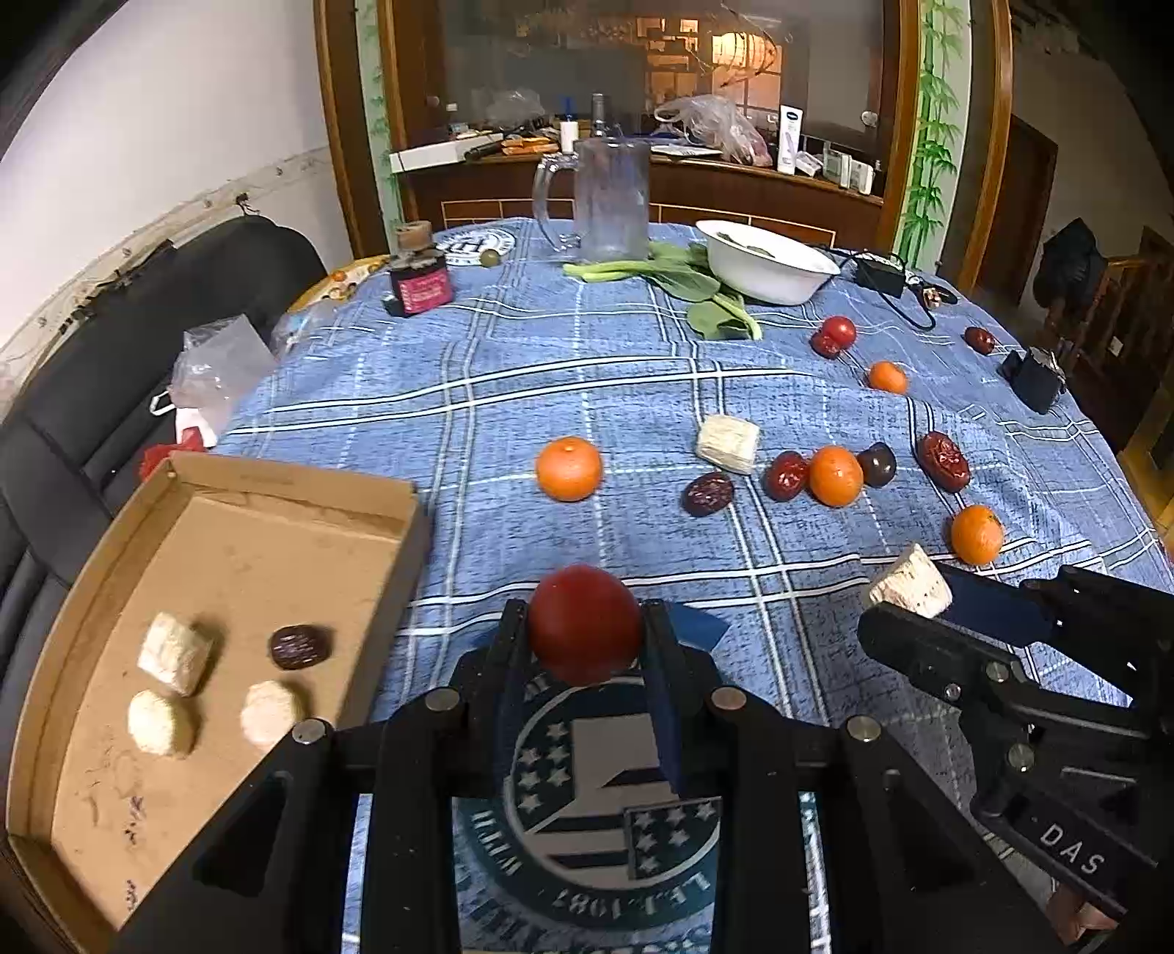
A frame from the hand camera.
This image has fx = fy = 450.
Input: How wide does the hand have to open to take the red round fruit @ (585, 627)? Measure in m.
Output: Looks like 0.028 m.
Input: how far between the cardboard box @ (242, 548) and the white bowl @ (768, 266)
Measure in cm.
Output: Estimated: 44.8 cm.
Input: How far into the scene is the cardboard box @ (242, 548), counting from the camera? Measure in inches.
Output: 7.8 in.
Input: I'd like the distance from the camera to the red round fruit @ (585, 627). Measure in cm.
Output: Approximately 10.3 cm.
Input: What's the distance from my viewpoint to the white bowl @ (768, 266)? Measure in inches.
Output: The depth is 13.4 in.
